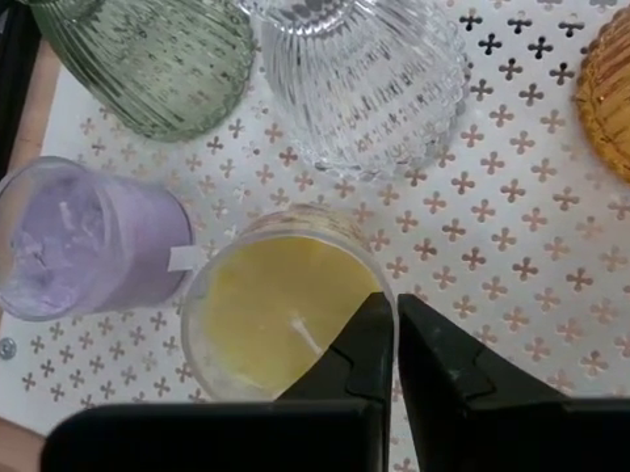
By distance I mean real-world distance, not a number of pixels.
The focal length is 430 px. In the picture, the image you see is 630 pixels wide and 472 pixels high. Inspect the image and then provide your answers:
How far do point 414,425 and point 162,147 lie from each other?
0.149 m

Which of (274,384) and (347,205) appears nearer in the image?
(274,384)

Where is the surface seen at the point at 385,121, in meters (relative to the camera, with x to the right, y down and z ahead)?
(0.022, -0.035, 0.130)

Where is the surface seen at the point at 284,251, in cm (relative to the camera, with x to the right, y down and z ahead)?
(-0.8, 0.4, 11.4)

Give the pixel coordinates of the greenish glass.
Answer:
[162,59]

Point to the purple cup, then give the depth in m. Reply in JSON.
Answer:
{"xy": [80, 243], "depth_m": 0.148}

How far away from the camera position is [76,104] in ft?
0.658

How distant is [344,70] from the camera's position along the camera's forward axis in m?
0.119

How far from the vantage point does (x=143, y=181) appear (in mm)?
168

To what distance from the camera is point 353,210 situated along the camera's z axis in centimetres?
15.0

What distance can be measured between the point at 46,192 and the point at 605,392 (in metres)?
0.189

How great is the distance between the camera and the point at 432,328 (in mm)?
81

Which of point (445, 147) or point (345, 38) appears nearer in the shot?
point (345, 38)

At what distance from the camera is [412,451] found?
0.461ft

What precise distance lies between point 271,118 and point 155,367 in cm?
11.0

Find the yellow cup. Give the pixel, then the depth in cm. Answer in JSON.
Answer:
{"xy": [280, 308], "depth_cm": 11.5}

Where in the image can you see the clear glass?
(364, 79)

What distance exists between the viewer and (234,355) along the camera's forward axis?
120mm

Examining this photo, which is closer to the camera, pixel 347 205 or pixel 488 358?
pixel 488 358

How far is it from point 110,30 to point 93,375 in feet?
0.442

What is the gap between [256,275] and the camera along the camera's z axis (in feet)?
0.381
